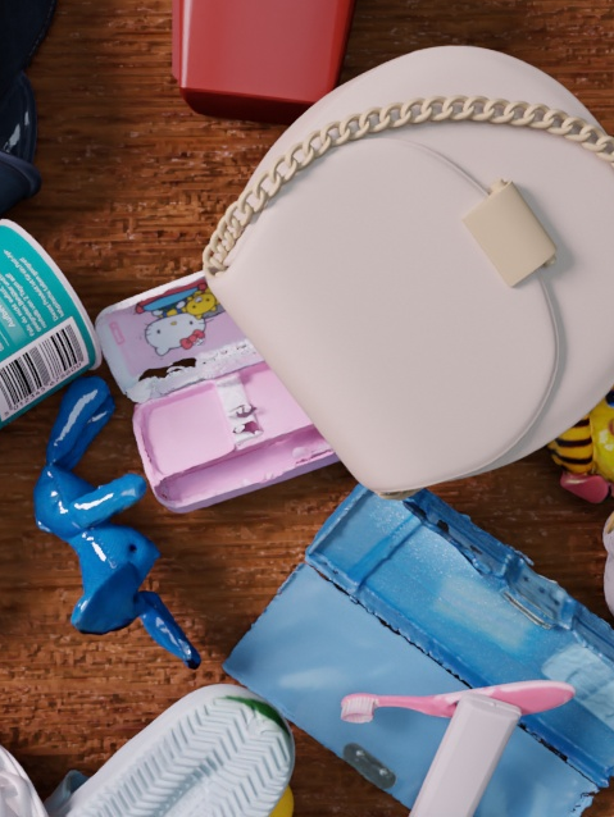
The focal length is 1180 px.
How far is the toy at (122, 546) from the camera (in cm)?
66.8
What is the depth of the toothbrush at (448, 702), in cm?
66.5
